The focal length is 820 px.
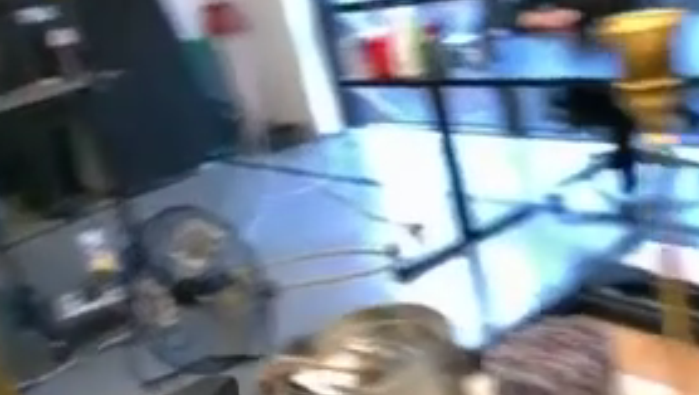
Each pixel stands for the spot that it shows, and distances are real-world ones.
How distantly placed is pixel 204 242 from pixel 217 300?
0.643ft

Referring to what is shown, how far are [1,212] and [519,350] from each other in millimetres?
3646

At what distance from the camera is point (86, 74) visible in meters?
3.254

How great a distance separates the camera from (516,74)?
7.937 feet

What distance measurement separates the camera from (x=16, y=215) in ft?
12.206

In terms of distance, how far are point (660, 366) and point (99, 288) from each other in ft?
10.017

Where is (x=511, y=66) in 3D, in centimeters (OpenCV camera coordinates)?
(51.3, -40.7, 256.7)

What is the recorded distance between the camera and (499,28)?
3.276 meters

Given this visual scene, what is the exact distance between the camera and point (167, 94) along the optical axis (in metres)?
5.150

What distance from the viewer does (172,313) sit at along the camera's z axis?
2.740 metres

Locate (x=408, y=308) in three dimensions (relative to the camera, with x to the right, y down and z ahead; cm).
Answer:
(2.6, 4.8, 34.7)

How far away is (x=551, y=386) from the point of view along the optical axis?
0.360 meters

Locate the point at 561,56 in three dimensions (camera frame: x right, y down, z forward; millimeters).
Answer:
(658, -431, 2505)

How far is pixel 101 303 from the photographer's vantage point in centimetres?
335.5

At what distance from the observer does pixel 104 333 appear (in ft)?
11.107
